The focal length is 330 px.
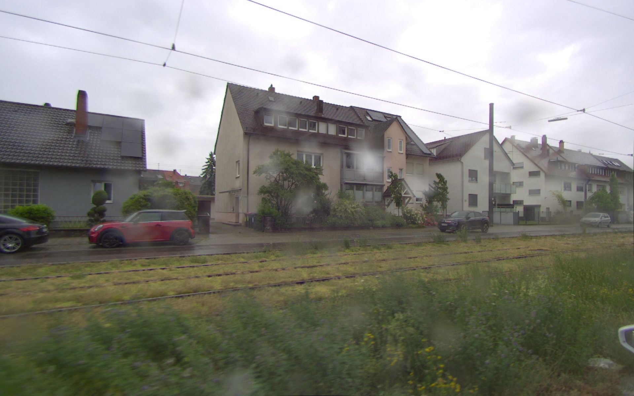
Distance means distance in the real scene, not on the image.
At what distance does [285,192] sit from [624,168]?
70.1 metres

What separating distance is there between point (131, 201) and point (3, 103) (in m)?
12.6

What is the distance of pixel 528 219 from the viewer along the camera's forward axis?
125ft

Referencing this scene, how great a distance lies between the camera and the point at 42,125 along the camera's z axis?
796 inches

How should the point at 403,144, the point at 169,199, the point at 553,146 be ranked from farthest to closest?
the point at 553,146, the point at 403,144, the point at 169,199

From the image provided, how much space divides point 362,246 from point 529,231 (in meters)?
12.5

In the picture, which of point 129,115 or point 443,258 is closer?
point 443,258

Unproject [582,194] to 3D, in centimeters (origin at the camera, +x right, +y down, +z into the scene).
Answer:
(4155, -96, 5125)

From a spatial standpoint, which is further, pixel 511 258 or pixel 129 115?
pixel 129 115

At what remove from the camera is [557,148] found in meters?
55.9

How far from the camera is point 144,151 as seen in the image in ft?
71.0

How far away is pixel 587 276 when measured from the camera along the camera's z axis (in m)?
5.69

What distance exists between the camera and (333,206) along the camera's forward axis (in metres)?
24.8

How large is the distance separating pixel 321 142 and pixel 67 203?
18004 millimetres

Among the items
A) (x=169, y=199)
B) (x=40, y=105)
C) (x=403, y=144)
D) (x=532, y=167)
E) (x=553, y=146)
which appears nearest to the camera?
(x=169, y=199)

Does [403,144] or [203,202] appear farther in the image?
[203,202]

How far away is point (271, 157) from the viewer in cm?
2555

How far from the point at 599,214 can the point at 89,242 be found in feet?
144

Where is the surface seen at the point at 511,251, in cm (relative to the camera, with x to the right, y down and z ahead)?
(682, 175, 1153)

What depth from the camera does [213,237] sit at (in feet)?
50.1

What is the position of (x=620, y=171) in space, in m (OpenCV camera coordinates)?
(55.19, -5.07, 59.58)

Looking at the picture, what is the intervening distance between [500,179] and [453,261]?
40071mm

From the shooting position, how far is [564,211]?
4082 cm
